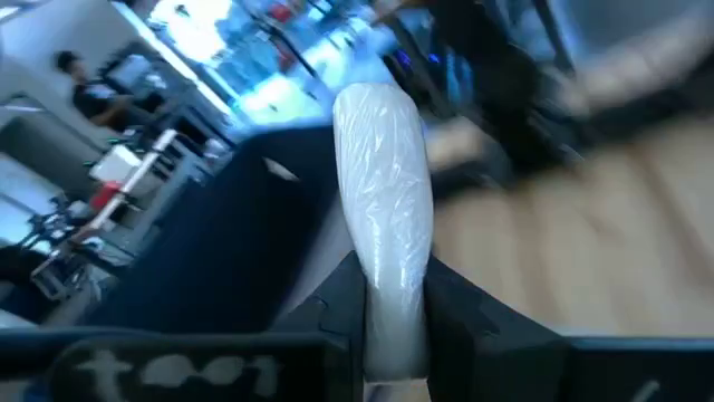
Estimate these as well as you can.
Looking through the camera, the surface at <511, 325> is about 2.5 inches away.
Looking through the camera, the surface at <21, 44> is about 136.9 inches away.
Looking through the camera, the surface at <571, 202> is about 16.9 inches away.
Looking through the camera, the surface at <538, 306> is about 14.9 inches away.
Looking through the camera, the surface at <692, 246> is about 12.9 inches away.
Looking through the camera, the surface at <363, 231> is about 3.8 inches away.
